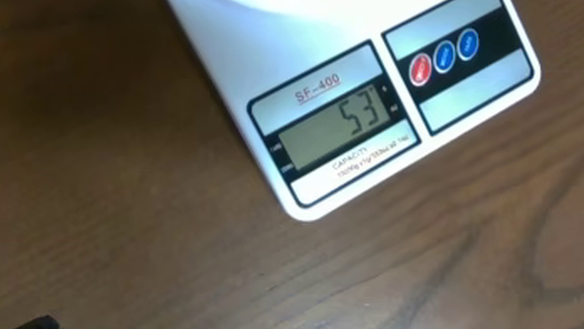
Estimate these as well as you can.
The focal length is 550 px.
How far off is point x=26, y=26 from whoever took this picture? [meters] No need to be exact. It's roughly 0.26 meters from the lens.
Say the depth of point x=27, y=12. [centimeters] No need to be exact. Point x=27, y=12 sits about 26 centimeters away.
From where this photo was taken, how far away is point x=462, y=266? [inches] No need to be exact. I'd say 11 inches.
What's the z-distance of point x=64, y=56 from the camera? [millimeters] Looks like 259 millimeters.
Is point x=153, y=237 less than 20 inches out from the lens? yes
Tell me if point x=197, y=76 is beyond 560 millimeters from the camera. no
